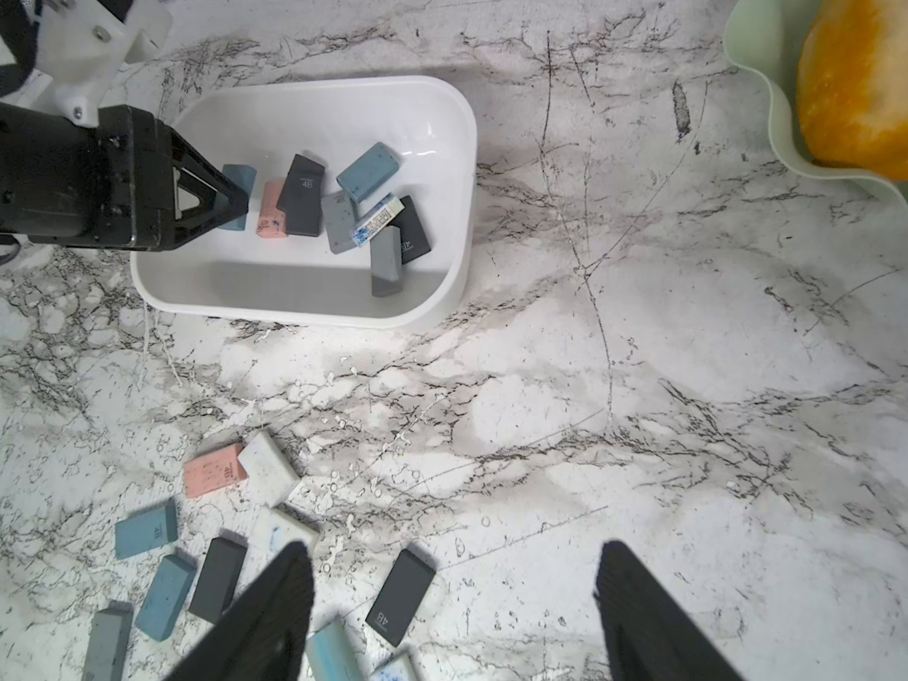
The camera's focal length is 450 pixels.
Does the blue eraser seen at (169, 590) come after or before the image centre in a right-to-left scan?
After
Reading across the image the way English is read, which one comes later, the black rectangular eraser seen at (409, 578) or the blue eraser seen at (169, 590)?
The black rectangular eraser
